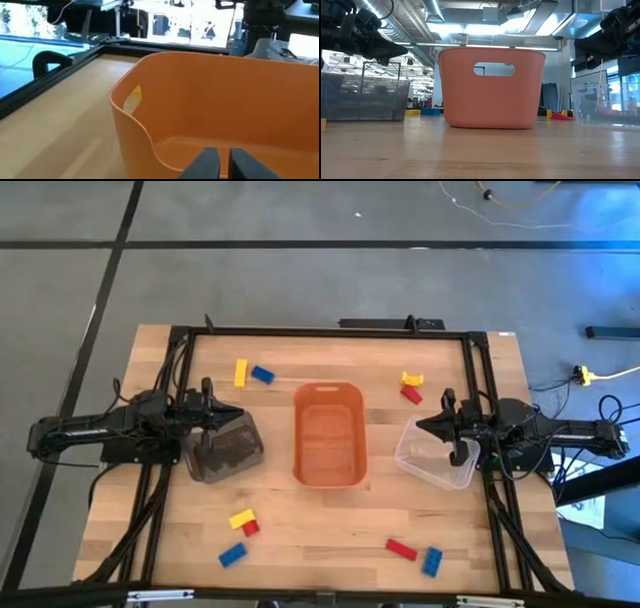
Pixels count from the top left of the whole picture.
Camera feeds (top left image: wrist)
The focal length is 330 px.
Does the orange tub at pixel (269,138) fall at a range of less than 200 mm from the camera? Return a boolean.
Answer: False
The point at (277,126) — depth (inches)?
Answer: 16.0 in or so.
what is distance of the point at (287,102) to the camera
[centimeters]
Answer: Somewhere near 39.5 cm.
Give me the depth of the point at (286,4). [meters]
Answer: 0.540 m from the camera.
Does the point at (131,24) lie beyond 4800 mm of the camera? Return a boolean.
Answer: False
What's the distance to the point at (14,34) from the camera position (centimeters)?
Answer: The point at (14,34) sits about 387.4 cm away.
